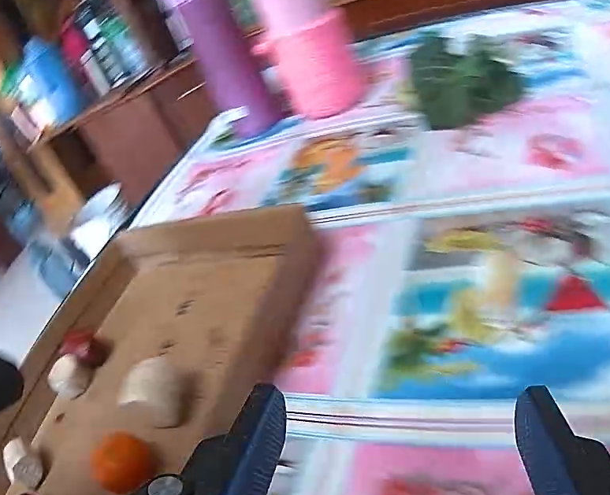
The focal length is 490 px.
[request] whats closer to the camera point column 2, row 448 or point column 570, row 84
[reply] Point column 2, row 448
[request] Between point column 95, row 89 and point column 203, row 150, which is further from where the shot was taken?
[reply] Point column 95, row 89
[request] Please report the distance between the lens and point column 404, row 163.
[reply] About 0.357 m
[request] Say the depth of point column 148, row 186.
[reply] About 1.750 m
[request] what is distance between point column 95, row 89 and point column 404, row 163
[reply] About 1.742 m
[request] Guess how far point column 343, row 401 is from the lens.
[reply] About 0.220 m
